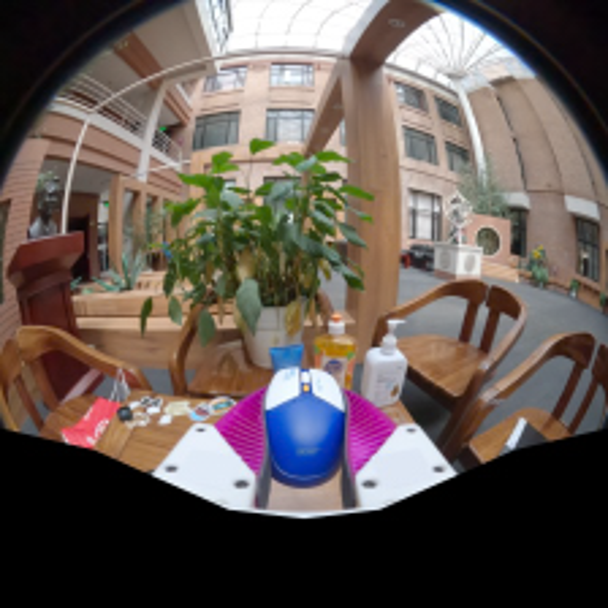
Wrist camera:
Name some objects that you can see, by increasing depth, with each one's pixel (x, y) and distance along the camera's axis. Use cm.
- orange liquid bottle: [335, 351], 42.1 cm
- blue tube: [280, 356], 43.5 cm
- white pump bottle: [384, 367], 44.4 cm
- wooden chair: [449, 370], 86.3 cm
- wooden chair: [229, 370], 92.4 cm
- green potted plant: [487, 196], 579.6 cm

